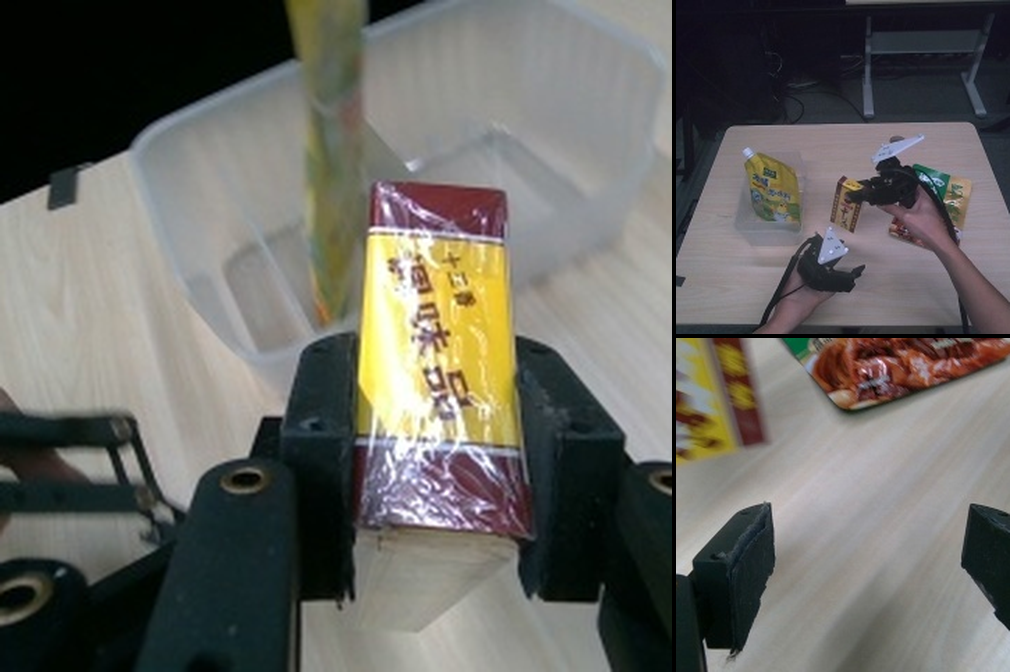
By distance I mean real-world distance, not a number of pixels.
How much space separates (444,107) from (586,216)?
134 mm

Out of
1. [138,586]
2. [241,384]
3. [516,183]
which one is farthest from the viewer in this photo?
[516,183]

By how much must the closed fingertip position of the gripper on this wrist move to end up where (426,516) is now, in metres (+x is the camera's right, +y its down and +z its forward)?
(-0.002, 0.015, -0.034)

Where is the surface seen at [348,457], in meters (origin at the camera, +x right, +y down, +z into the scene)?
(0.002, 0.015, 0.077)

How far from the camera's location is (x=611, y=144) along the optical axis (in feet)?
1.038

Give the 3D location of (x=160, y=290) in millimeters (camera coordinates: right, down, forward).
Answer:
(-108, -29, 381)

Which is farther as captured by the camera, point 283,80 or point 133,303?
point 133,303

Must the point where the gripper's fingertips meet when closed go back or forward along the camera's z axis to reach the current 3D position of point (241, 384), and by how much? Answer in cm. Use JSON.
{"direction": "forward", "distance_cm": 21.2}

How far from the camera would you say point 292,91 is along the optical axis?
0.336 m

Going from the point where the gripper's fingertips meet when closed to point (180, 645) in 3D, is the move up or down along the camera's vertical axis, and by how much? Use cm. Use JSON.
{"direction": "down", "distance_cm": 1.6}

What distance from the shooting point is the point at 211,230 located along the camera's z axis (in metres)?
0.367

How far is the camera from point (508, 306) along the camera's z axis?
0.095 metres

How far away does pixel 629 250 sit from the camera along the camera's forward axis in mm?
320

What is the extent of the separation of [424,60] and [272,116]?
0.313ft

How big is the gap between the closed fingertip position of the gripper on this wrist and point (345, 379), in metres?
0.026

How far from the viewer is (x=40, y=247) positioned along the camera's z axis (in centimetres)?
43.2

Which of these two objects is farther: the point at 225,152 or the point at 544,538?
the point at 225,152

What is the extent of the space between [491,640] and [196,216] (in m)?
0.263

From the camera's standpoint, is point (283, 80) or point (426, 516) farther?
point (283, 80)

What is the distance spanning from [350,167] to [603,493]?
0.657ft

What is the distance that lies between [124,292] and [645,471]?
14.22 inches

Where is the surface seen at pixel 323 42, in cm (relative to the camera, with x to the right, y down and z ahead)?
(-0.4, -8.9, 18.5)

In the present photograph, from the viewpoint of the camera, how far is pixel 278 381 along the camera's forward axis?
29.0 centimetres

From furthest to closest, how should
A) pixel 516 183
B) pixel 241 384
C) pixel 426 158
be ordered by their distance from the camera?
pixel 426 158
pixel 516 183
pixel 241 384

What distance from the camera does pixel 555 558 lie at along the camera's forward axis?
0.250 ft

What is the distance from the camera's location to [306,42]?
180 millimetres

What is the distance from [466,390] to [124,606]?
0.168 ft
